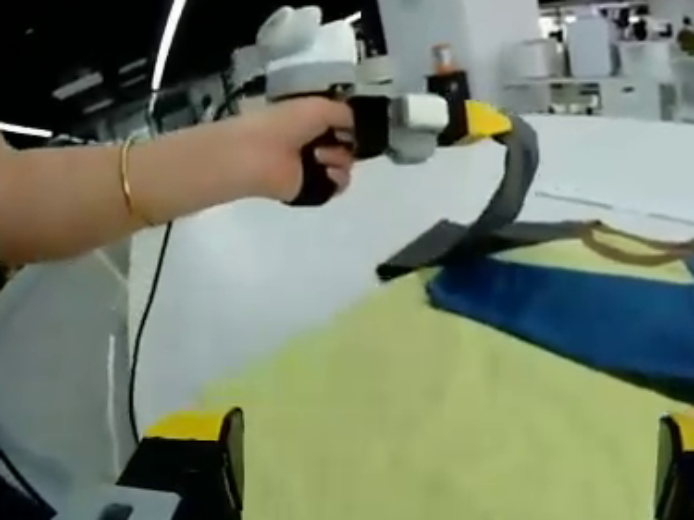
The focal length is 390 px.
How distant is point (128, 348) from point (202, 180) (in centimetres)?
35.1

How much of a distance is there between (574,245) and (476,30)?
2.754m

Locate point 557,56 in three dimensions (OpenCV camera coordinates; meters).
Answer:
(1.358, -1.382, 2.092)

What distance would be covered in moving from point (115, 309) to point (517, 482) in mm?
611

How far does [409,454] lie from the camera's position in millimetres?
211

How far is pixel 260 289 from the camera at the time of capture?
475 mm

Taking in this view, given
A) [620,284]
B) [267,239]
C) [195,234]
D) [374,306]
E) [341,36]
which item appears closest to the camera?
[341,36]

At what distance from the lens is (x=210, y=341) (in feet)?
1.330

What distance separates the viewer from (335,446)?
23.5cm

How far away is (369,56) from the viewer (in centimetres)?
344.6

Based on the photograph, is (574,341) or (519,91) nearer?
(574,341)

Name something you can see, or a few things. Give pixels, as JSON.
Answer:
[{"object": "dark grey sleeve", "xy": [498, 189]}]

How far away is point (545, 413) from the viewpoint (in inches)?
7.69

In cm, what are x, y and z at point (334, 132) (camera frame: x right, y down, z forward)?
(-1.0, -8.1, 24.4)

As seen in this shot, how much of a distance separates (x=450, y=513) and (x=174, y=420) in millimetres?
148

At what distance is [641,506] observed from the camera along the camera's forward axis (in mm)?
119

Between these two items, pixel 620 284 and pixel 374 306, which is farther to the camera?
pixel 374 306

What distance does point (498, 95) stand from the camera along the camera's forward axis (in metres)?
2.608
